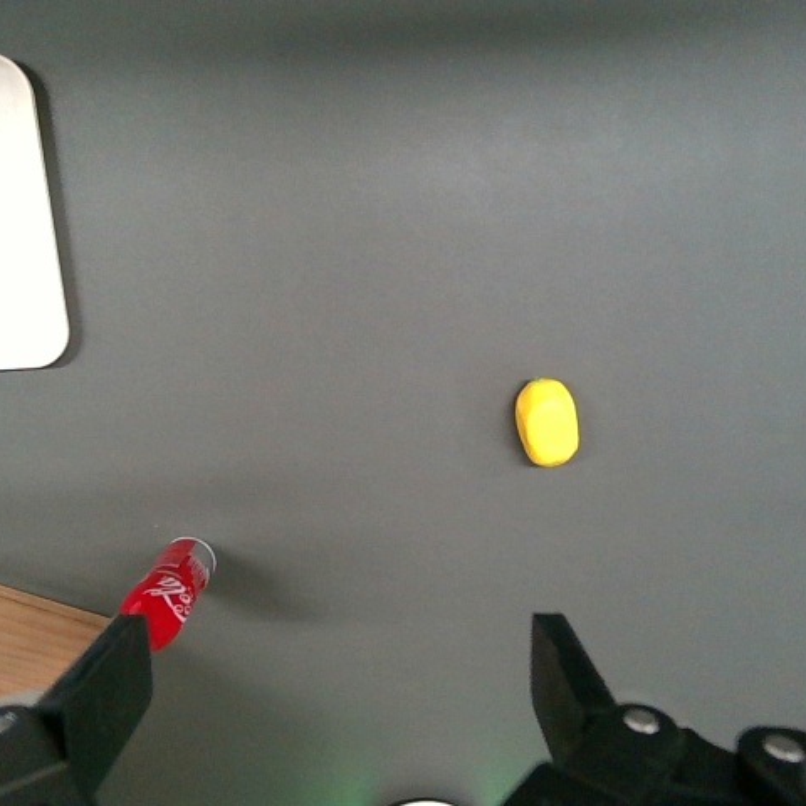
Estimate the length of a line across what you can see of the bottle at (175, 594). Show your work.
Physical size ≈ 4.7 cm
Endpoints: (149, 573), (191, 607)
Apparent size = √((191 − 149)² + (607 − 573)²) = 54 px
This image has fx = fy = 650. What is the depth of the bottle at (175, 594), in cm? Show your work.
Distance from the camera = focal length × physical size / apparent size = 650 × 4.7 / 54 = 56.6 cm
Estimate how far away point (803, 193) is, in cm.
57.1
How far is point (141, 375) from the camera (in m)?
0.604
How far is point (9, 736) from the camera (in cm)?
9.7
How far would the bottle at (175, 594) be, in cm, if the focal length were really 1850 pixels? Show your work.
Distance from the camera = focal length × physical size / apparent size = 1850 × 4.7 / 54 = 161.0 cm
